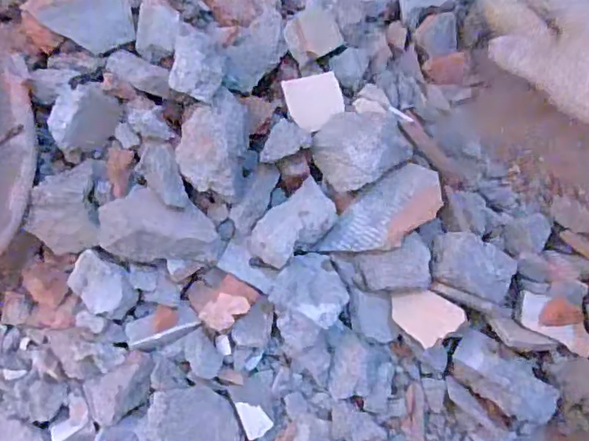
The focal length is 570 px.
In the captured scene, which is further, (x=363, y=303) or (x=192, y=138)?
(x=363, y=303)

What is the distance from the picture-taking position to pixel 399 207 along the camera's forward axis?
1.476 feet

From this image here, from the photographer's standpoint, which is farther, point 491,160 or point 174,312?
point 491,160

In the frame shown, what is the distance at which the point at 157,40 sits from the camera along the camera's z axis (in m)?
0.444

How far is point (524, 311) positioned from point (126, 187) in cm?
33.3

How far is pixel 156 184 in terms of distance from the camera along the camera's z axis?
0.427 meters

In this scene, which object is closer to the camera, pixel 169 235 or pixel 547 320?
pixel 169 235

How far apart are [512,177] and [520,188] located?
0.042ft

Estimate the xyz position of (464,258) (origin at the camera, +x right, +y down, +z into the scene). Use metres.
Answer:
(0.134, 0.030, 0.452)

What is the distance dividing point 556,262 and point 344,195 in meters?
0.188

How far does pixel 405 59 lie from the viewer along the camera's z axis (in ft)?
1.700

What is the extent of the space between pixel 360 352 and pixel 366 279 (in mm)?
60

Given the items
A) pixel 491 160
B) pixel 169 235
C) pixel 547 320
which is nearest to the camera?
pixel 169 235

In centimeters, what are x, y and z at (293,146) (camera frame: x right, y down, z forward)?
(-0.1, -5.7, 43.7)

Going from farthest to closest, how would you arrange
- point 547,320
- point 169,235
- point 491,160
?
point 491,160, point 547,320, point 169,235

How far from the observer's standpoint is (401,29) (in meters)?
0.511

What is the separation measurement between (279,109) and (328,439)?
27.1 cm

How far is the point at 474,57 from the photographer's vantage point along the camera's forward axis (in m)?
0.524

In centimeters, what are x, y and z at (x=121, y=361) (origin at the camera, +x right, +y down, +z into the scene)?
(-13.4, 11.0, 44.3)

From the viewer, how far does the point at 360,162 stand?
1.404ft

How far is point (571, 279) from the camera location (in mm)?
470

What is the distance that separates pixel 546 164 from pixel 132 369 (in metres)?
0.395

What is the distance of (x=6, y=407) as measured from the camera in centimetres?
45.2
